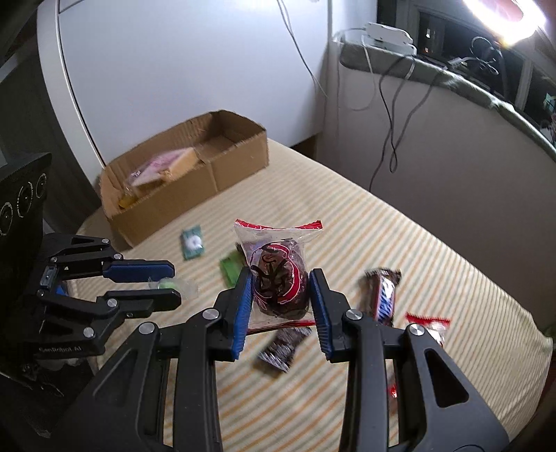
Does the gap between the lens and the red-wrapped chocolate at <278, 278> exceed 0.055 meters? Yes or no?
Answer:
yes
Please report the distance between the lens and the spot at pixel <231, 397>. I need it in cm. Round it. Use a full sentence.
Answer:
The camera sees the spot at pixel <231, 397> at a depth of 14 centimeters.
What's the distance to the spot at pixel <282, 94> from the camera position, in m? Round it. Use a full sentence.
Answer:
In this image, the depth of the spot at pixel <282, 94> is roughly 0.48 meters.
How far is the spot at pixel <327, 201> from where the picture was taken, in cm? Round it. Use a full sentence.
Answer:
The z-distance from the camera to the spot at pixel <327, 201> is 28 centimeters.
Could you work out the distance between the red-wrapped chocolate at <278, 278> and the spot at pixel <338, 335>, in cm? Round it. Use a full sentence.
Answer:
A straight line from the red-wrapped chocolate at <278, 278> to the spot at pixel <338, 335> would be 4 centimeters long.
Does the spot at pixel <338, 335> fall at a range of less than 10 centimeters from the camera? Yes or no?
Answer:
yes
